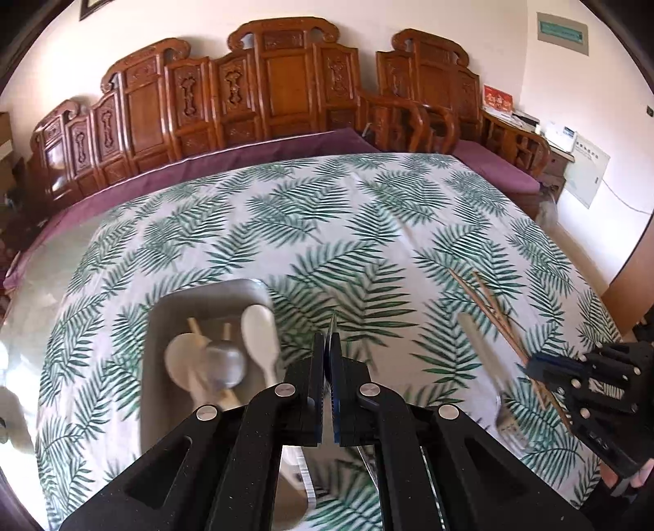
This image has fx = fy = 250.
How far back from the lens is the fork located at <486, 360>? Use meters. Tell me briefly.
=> Somewhere near 0.217 m.
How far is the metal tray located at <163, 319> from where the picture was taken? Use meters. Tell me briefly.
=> I'd estimate 0.202 m.
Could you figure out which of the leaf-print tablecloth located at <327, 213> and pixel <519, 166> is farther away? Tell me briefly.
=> Looks like pixel <519, 166>.
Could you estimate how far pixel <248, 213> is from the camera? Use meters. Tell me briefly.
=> Close to 0.391 m.
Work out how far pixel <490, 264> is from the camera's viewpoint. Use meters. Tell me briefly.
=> I'd estimate 0.312 m.
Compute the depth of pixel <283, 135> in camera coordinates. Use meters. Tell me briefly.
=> That's 1.019 m.
